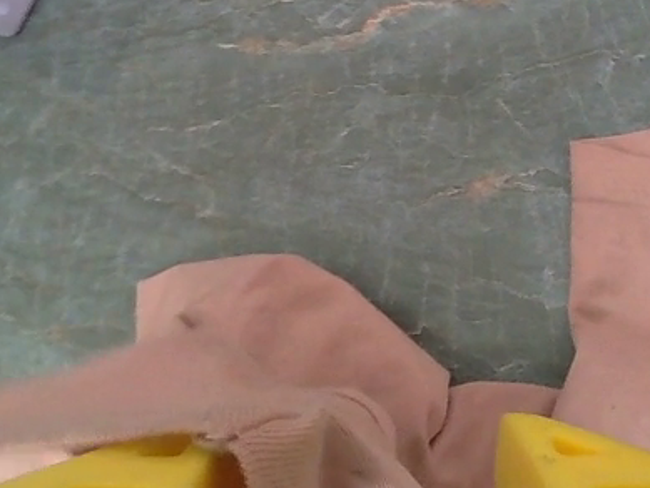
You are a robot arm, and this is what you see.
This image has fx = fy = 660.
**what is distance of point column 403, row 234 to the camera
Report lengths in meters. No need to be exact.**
0.32 meters or so.

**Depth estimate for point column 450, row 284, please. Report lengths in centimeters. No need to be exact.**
Depth: 31 centimeters.

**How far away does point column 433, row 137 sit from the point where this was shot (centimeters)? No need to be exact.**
Approximately 33 centimeters.

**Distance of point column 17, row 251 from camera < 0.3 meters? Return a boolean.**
False

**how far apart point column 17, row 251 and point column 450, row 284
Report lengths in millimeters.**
Around 285 millimeters, point to point.

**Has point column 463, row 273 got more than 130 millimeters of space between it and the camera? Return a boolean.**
True

